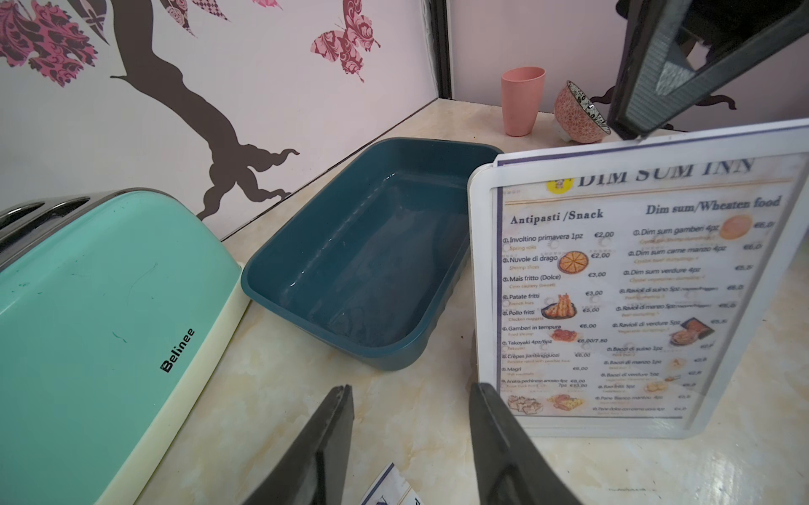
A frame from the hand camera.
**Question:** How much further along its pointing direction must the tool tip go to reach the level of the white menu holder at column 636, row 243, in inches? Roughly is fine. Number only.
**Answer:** 3

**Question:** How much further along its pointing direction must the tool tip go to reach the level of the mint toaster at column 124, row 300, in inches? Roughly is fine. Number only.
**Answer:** 6

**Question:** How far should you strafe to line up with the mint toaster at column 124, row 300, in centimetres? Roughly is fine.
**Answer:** 25 left

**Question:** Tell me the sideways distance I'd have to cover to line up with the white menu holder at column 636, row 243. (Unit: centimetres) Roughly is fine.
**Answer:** 12 right

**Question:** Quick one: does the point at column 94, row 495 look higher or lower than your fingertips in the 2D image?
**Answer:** lower

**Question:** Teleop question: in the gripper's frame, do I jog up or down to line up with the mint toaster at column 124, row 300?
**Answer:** down

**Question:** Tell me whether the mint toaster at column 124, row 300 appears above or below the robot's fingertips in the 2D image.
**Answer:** above

